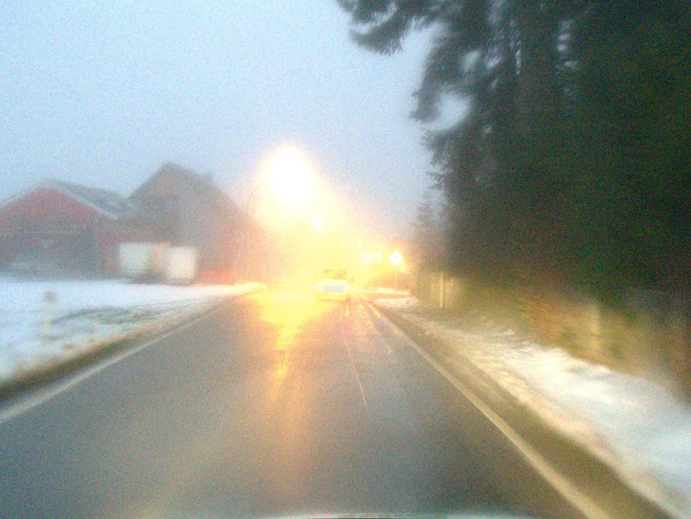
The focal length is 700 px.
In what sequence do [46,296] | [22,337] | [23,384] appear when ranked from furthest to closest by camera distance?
1. [22,337]
2. [46,296]
3. [23,384]

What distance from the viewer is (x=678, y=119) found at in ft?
22.7

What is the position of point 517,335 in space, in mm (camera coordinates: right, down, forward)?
(3210, 1357, 12981)

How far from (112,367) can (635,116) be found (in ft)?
24.3

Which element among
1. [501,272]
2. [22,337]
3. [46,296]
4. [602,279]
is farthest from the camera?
[501,272]

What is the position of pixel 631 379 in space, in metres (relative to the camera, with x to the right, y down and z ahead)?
(3.26, 1.30, 7.90)

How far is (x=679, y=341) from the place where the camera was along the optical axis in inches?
278

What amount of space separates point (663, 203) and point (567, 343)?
137 inches

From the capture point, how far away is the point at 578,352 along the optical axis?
32.6 feet

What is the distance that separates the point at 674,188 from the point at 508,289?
261 inches

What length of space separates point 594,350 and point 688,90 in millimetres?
3849

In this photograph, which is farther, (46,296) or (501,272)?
(501,272)

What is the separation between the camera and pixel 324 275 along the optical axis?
30510 mm

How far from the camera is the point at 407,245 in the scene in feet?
105

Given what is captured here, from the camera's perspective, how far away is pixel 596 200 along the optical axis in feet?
30.2

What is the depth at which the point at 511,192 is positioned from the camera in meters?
14.5

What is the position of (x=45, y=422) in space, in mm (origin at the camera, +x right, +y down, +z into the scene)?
(-2708, 1399, 6349)

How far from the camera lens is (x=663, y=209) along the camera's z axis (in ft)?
24.6

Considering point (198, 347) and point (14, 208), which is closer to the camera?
point (198, 347)

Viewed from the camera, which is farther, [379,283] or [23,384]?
[379,283]

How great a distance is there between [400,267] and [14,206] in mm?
35106

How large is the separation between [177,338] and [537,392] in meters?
7.54

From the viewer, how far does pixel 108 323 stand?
15.3m
